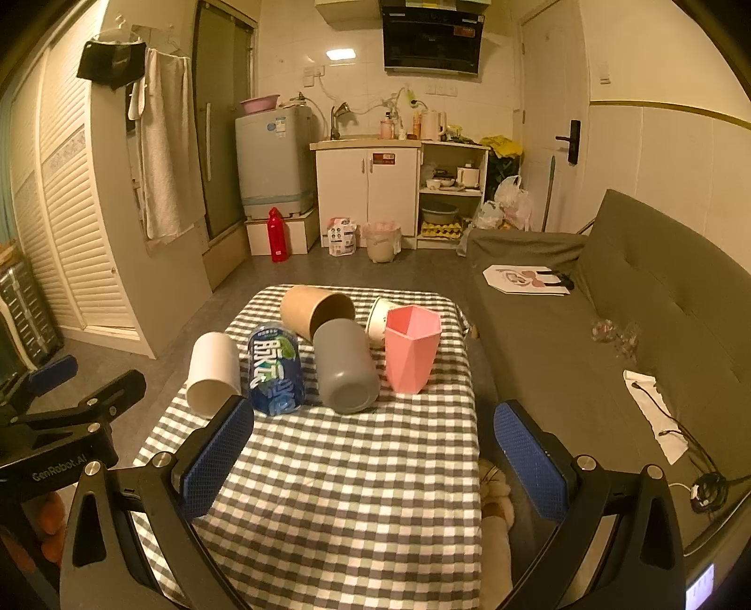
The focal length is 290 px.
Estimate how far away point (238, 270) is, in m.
1.86
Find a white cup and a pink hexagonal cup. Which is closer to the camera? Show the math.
White cup: at (215, 361), depth ≈ 30.2 cm
Pink hexagonal cup: at (413, 327), depth ≈ 35.1 cm
Depths: 30.2 < 35.1
Closer to the camera: white cup
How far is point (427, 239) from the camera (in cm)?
204.3
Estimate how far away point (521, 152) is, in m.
1.69
